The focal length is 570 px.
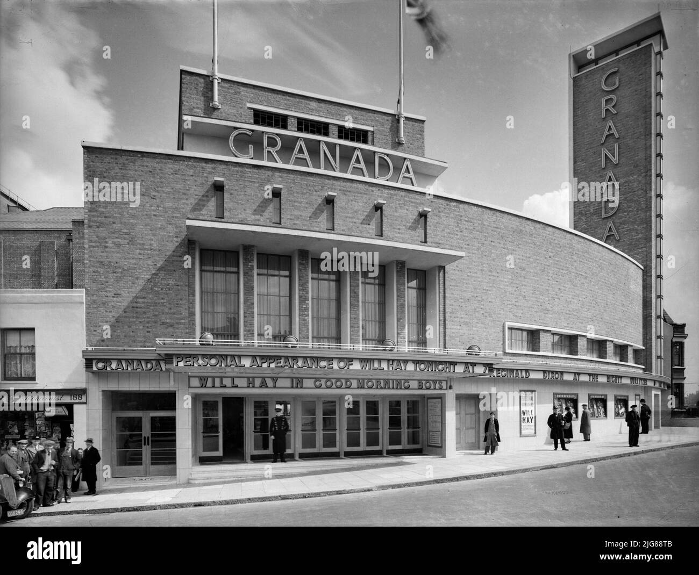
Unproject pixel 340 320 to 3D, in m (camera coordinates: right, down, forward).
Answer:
(-0.37, 1.36, 24.02)

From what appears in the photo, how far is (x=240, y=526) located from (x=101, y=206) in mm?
12933

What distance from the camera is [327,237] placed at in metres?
21.9

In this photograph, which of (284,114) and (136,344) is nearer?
(136,344)

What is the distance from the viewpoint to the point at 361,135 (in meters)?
30.5

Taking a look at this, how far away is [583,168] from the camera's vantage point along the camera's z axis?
48.0 m

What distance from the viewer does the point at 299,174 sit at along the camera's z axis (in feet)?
74.7

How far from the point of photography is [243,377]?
2094cm

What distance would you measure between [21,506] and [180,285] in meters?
8.95

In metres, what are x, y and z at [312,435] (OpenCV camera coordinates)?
(-1.50, 6.02, 23.39)

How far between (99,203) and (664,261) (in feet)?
137

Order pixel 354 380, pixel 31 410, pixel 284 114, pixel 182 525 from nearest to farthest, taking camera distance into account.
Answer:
pixel 182 525 < pixel 31 410 < pixel 354 380 < pixel 284 114

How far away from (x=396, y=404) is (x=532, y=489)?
9901 mm

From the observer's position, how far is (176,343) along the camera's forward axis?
64.3 feet

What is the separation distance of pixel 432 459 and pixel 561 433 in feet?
21.3

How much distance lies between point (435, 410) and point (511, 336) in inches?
248

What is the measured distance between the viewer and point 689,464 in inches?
806

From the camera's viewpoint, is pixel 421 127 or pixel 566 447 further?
pixel 421 127

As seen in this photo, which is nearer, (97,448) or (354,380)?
(97,448)

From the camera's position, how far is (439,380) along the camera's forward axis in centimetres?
2455

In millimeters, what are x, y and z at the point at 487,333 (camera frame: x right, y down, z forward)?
(6596, 2224, 27406)

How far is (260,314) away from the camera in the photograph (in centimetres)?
2250

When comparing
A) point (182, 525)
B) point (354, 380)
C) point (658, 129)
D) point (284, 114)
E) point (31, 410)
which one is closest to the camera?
point (182, 525)
